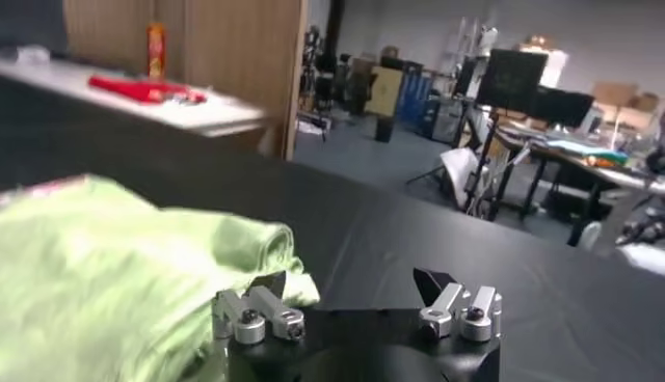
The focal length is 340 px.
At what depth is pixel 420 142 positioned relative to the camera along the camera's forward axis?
5.324m

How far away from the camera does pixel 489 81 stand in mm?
2070

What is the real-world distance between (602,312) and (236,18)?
156.7cm

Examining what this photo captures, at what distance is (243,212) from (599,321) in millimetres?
415

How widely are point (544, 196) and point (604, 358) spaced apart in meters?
3.840

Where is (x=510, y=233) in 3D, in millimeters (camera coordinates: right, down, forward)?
(280, 58, 541)

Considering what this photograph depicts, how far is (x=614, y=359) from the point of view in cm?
32.3

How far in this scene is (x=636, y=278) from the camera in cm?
51.3

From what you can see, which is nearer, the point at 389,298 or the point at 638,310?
the point at 389,298

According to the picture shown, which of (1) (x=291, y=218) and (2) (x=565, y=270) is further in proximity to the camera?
(2) (x=565, y=270)

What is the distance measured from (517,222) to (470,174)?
0.602 metres

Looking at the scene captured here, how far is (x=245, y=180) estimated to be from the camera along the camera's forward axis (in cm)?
46.0

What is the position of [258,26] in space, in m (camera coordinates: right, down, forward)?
(-0.327, -0.727, 1.453)

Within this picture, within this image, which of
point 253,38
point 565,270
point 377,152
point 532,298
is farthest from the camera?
point 377,152

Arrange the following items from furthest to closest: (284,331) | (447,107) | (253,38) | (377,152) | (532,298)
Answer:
(447,107), (377,152), (253,38), (532,298), (284,331)

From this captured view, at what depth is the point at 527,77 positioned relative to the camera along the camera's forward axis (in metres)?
1.906

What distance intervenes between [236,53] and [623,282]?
1.522 m

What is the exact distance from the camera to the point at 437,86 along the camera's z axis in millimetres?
5776

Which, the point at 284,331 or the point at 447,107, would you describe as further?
the point at 447,107

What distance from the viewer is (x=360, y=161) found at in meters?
3.584

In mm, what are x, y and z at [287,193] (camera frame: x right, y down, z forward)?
(-63, -4, 457)

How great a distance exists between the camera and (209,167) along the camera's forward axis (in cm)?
46.6

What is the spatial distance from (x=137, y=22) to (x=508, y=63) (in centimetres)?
195.0
